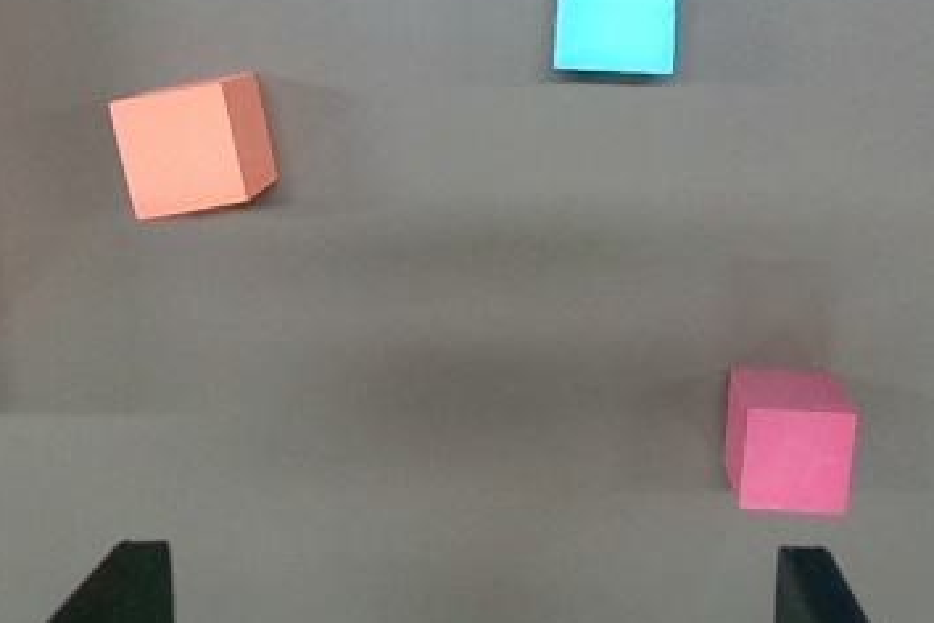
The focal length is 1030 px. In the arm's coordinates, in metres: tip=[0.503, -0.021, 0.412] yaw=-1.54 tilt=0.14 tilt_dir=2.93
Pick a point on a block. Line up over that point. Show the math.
Block: pixel (193, 138)
Spot straight below the gripper: (548, 131)
Offset right in the image ≈ -0.175 m
Offset up in the image ≈ 0.011 m
Image right, in the arm's axes = (cos(yaw), sin(yaw)) = (cos(-1.54), sin(-1.54)) = (0.031, -1.000)
Image up, in the arm's axes = (-sin(yaw), cos(yaw)) = (1.000, 0.031)
Move = offset right × image right + offset up × image up = -0.175 × (0.031, -1.000) + 0.011 × (1.000, 0.031) = (0.006, 0.175) m
New position = tip + move = (0.503, -0.021) + (0.006, 0.175) = (0.509, 0.154) m
Length of the move = √(0.006² + 0.175²) = 0.175 m
Lined up before the move (within 0.02 m)? 0.175 ≥ 0.02, so no
